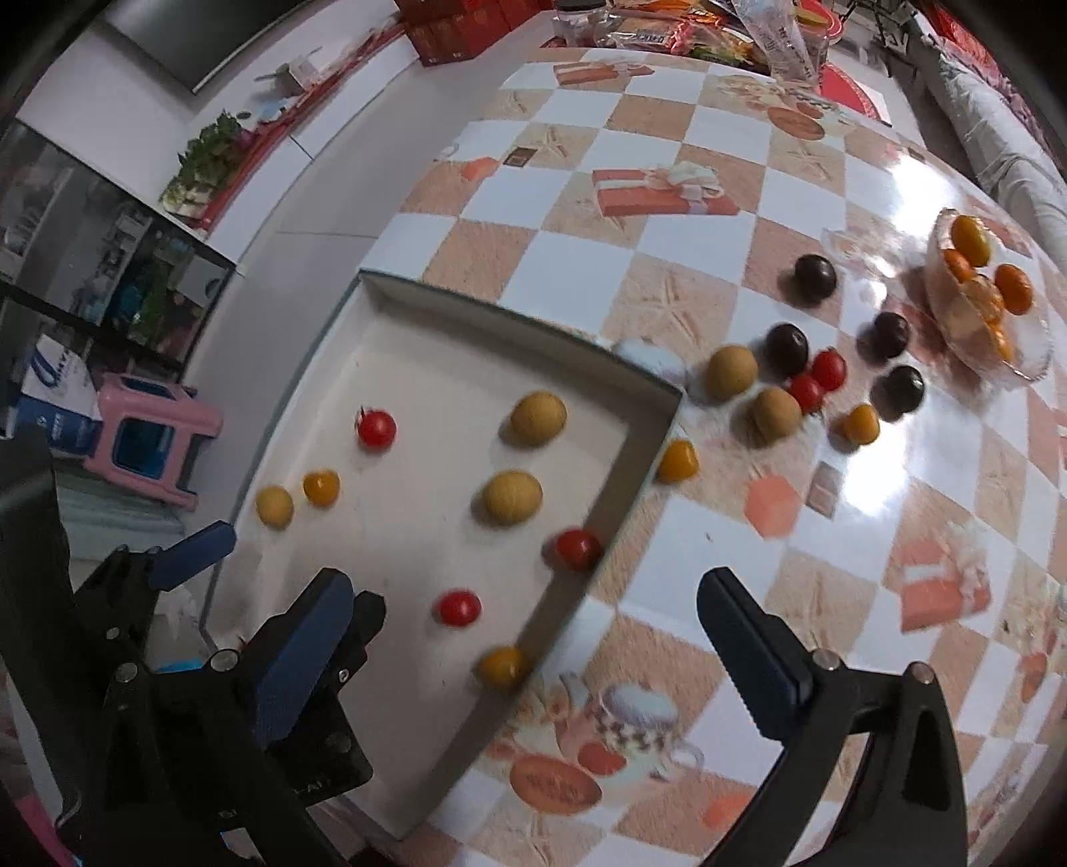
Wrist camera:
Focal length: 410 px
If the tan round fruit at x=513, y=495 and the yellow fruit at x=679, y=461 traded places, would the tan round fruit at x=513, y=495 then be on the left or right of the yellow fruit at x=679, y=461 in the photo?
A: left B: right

B

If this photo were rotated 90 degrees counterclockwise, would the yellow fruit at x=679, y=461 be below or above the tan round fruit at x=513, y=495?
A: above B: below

A

